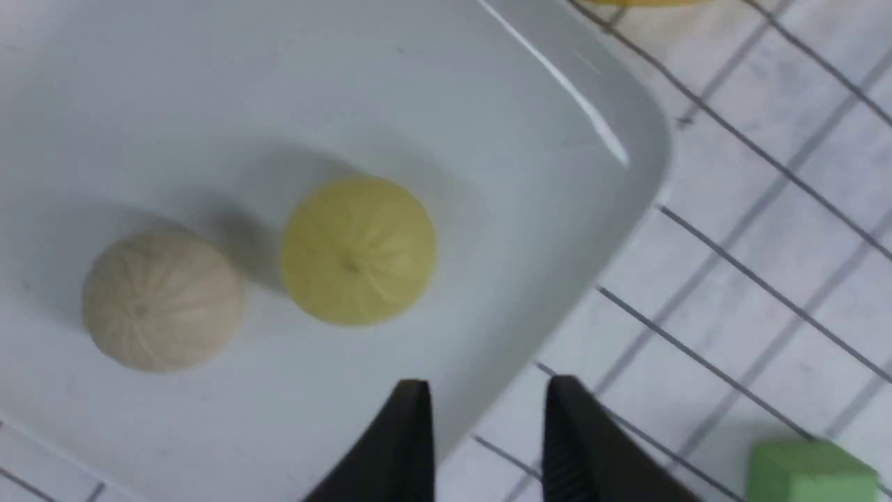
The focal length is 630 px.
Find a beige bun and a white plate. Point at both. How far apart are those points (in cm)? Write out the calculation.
Beige bun: at (162, 298), depth ≈ 20.9 cm
White plate: at (417, 84), depth ≈ 23.7 cm
Difference across the image ≈ 11.4 cm
Depth difference = 23.7 - 20.9 = 2.8 cm
Distance = √(difference across the image² + depth difference²) = √(11.4² + 2.8²) = 11.7 cm
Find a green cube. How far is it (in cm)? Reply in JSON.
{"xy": [811, 470], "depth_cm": 24.4}
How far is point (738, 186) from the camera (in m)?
0.253
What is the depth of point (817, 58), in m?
0.246
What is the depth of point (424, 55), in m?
0.235
